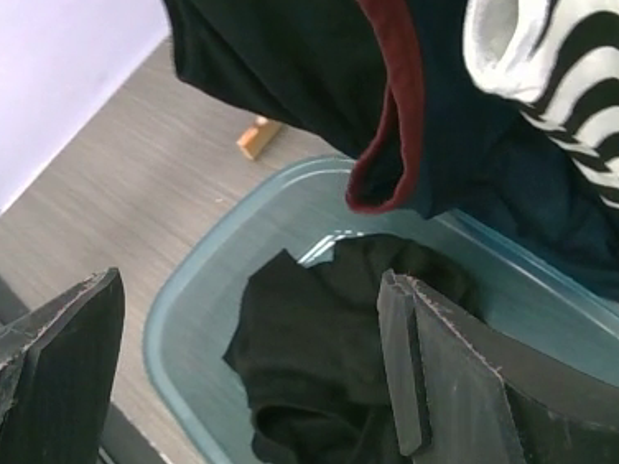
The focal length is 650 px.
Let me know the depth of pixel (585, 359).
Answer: Roughly 43.7 centimetres.
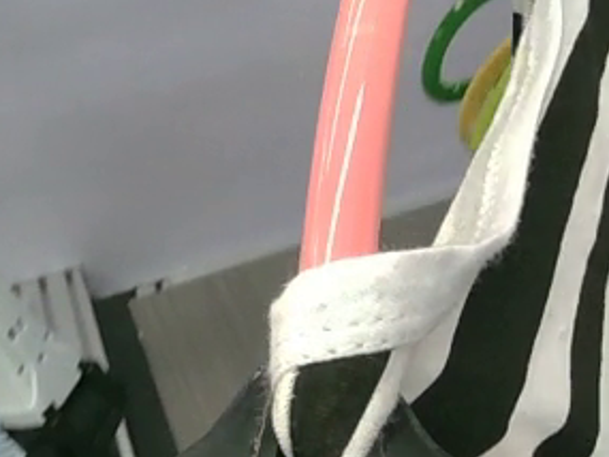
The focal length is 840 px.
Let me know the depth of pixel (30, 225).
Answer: Roughly 91.5 centimetres.
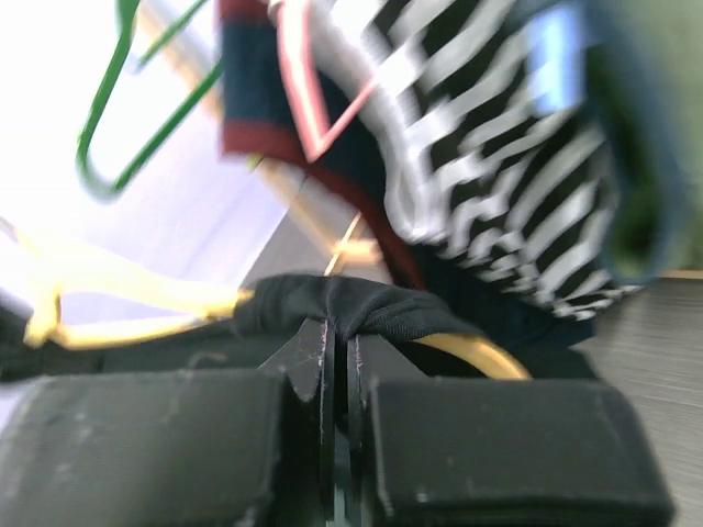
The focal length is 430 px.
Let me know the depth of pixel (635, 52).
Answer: Roughly 18.6 centimetres.
